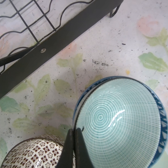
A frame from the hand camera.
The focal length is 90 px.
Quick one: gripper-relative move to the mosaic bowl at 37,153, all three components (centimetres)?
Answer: Head 7 cm left, 10 cm down and 4 cm forward.
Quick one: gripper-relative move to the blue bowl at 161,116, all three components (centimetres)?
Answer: Head 11 cm right, 0 cm up and 2 cm forward.
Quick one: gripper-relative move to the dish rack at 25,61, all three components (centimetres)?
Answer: Head 6 cm left, 5 cm up and 6 cm forward.
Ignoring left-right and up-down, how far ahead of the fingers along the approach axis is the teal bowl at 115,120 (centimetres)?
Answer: It's 4 cm.
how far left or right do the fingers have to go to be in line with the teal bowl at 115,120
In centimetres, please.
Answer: 6 cm right or so.
